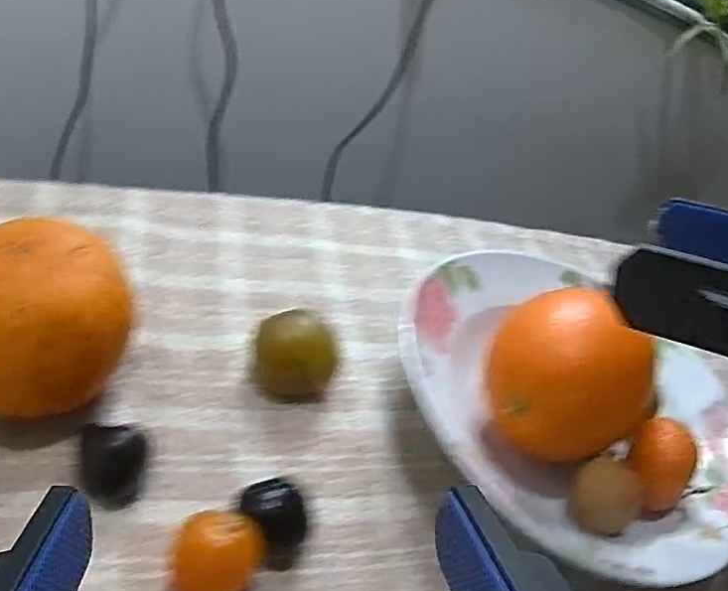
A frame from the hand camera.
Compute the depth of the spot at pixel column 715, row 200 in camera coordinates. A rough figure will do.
70 cm

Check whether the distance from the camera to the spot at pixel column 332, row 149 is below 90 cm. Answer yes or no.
Yes

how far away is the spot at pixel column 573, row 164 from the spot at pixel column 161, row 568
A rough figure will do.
57 cm

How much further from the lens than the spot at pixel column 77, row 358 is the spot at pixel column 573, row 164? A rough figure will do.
44 cm

